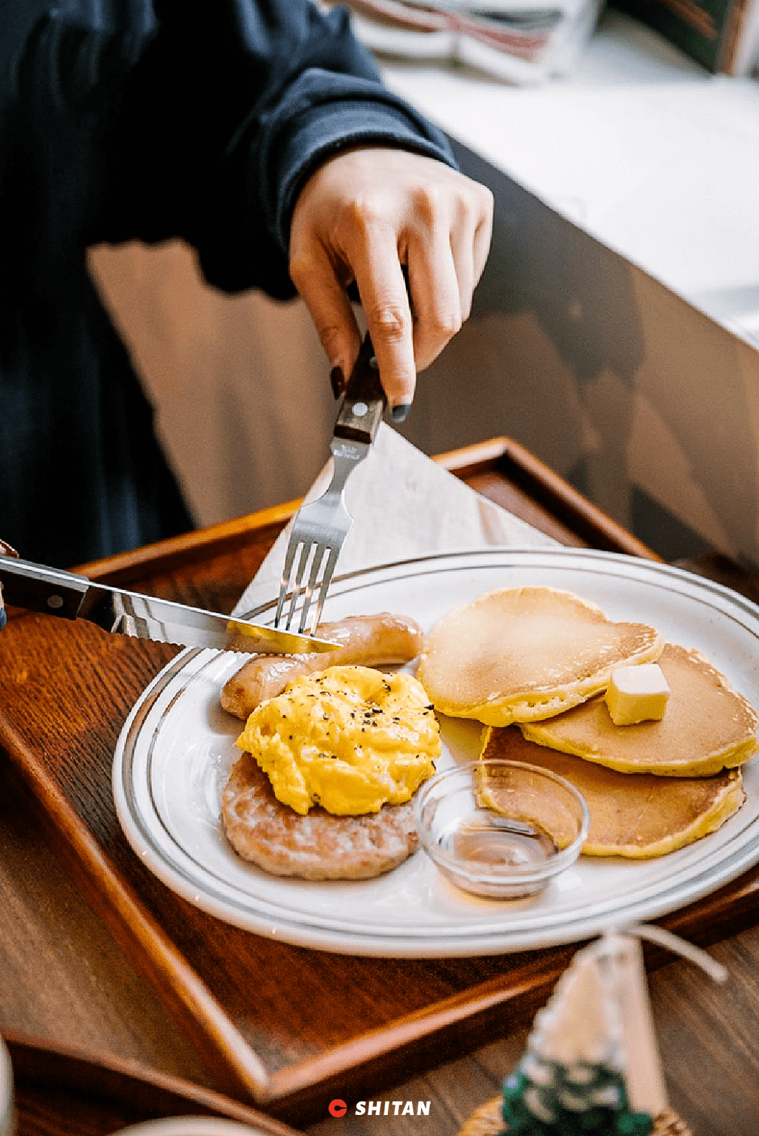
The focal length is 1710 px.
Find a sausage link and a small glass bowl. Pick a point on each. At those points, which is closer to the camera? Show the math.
Sausage link: pixel (349, 652), depth ≈ 73.2 cm
Small glass bowl: pixel (500, 826), depth ≈ 65.6 cm
Comparison: 65.6 < 73.2
Answer: small glass bowl
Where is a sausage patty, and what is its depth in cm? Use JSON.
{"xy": [310, 833], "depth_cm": 64.5}
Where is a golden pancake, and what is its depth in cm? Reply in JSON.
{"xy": [632, 799], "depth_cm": 65.7}
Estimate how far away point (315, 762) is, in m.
0.657
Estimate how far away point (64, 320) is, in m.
1.000
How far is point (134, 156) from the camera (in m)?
0.996
